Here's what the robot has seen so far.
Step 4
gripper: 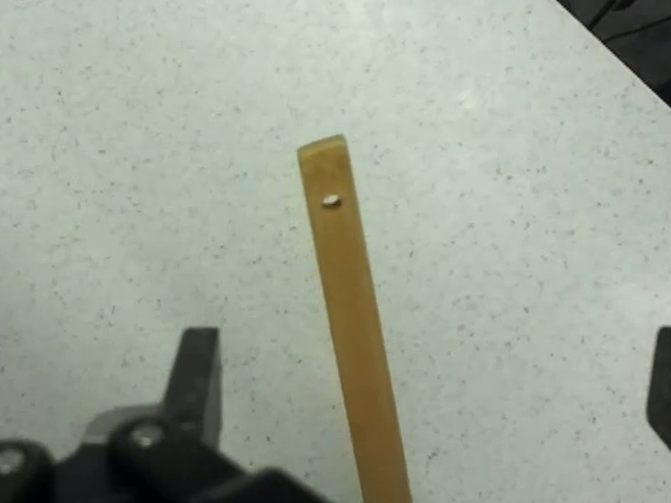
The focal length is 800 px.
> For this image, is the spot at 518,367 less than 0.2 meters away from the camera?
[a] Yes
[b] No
b
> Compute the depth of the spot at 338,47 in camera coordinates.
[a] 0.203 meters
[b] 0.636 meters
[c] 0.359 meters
c
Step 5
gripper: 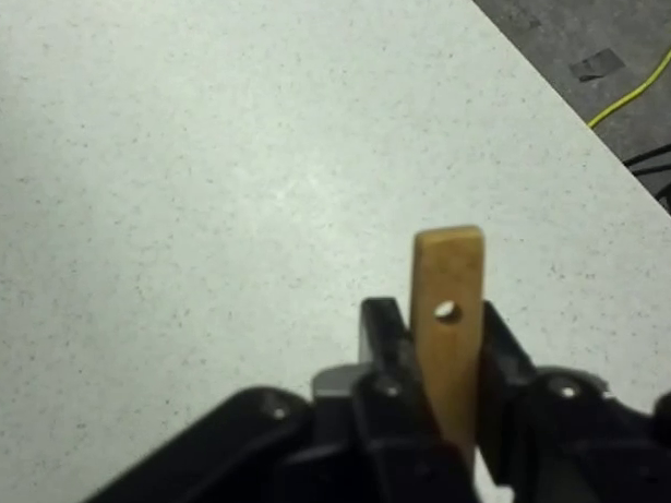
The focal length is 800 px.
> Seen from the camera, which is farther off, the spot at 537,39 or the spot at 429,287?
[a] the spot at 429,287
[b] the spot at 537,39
b
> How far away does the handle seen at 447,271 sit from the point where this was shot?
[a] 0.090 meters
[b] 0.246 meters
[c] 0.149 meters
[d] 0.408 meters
c
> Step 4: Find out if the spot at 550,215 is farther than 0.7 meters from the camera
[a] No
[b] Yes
a
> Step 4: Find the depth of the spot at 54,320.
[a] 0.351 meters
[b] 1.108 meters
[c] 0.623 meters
a
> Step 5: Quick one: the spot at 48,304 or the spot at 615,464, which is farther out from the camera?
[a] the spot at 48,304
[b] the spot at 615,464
a
